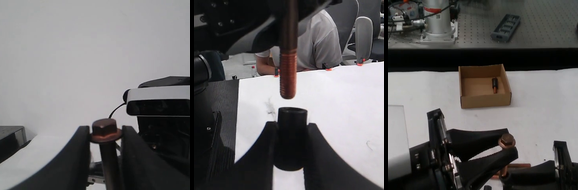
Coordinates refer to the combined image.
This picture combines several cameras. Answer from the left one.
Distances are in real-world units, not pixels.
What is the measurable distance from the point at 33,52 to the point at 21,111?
274 mm

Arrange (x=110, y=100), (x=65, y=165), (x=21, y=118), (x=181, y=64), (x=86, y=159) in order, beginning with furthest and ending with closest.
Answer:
(x=21, y=118) → (x=110, y=100) → (x=181, y=64) → (x=86, y=159) → (x=65, y=165)

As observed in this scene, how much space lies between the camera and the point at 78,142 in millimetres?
95

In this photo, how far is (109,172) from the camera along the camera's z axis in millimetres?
110

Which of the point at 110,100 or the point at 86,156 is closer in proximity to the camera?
the point at 86,156

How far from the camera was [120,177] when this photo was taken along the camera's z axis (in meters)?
0.11

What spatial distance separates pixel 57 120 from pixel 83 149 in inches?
30.93

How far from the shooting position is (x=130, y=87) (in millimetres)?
739

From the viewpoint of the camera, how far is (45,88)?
2.745ft

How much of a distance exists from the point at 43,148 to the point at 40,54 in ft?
1.23

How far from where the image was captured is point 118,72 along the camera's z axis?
0.74 meters

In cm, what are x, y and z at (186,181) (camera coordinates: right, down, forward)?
(3.0, 2.8, 6.4)

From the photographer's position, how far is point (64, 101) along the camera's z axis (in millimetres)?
828

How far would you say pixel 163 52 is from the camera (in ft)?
2.24

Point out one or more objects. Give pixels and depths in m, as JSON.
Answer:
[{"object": "copper bolt", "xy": [104, 131], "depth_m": 0.105}]

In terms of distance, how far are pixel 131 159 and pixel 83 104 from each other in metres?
0.72

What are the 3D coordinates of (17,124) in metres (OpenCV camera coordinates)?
(-0.352, 0.135, 0.921)

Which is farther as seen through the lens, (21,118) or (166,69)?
(21,118)
